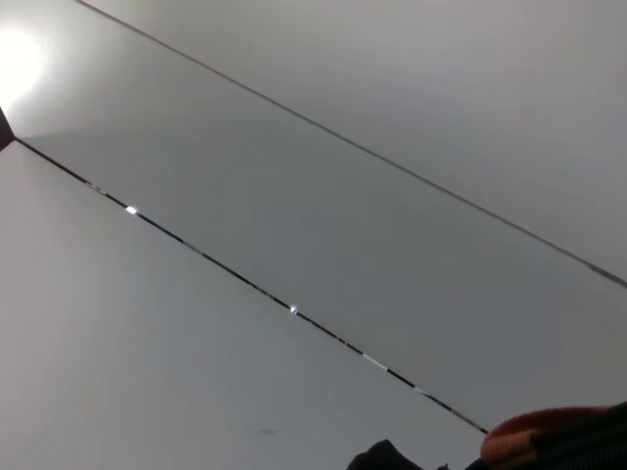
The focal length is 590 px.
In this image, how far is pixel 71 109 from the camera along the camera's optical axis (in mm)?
869

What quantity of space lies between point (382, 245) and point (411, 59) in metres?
0.254

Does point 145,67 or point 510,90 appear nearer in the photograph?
point 510,90

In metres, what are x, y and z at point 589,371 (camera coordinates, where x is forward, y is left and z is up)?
(0.634, -0.285, -0.144)

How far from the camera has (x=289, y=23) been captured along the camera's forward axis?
51.9 centimetres

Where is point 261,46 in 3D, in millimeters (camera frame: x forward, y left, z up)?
(558, 55, 178)

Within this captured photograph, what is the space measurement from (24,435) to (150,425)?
0.549 feet

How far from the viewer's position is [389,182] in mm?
593

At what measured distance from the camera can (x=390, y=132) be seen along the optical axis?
1.783 feet

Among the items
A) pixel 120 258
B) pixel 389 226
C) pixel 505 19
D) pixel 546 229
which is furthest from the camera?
pixel 120 258

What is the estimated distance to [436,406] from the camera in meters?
0.868

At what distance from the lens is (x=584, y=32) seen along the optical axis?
38.6 centimetres

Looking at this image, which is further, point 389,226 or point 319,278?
point 319,278

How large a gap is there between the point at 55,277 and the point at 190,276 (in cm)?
20.8

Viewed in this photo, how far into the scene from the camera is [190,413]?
84.0 cm

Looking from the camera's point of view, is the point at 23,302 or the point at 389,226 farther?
the point at 23,302

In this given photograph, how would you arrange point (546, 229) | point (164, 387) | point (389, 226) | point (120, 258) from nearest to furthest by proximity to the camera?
point (546, 229) → point (389, 226) → point (164, 387) → point (120, 258)

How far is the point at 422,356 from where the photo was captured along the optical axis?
81.2 cm

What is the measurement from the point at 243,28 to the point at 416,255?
0.972ft

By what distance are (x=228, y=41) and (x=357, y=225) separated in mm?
241

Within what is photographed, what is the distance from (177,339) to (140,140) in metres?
0.300

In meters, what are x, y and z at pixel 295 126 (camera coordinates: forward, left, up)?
(0.613, 0.026, 0.113)

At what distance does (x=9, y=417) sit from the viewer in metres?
0.823
